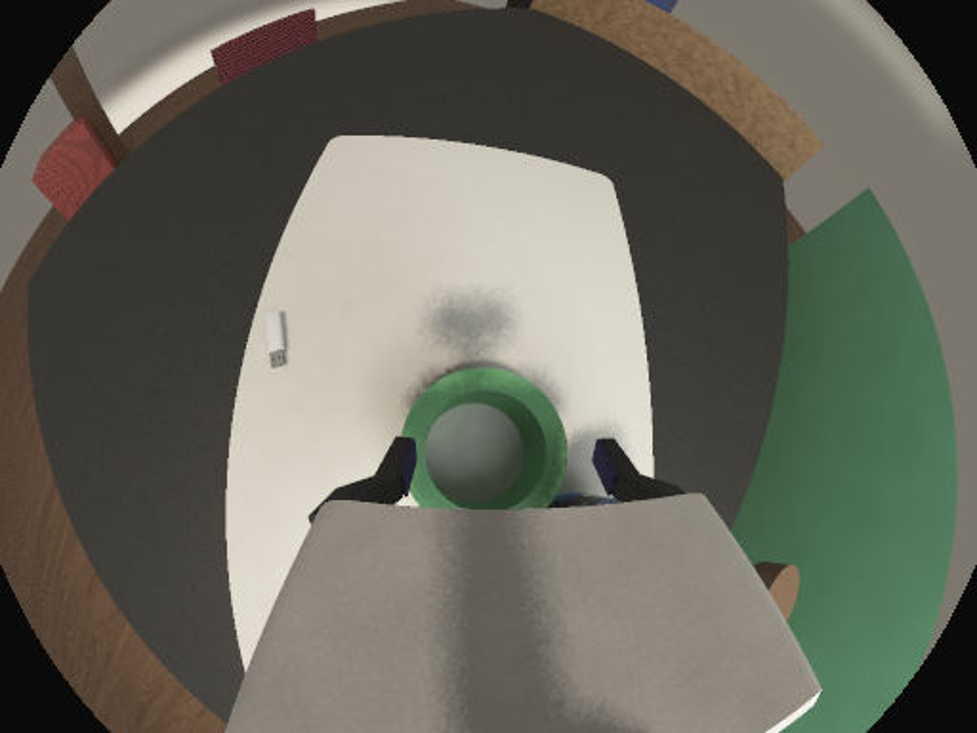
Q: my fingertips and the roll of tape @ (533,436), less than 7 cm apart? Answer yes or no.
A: No.
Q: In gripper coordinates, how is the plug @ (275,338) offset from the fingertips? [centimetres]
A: Left: 17.3 cm, then up: 1.0 cm, then forward: 12.1 cm.
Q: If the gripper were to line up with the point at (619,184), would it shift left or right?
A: Right.
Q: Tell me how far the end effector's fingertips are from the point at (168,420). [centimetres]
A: 30.1 cm.
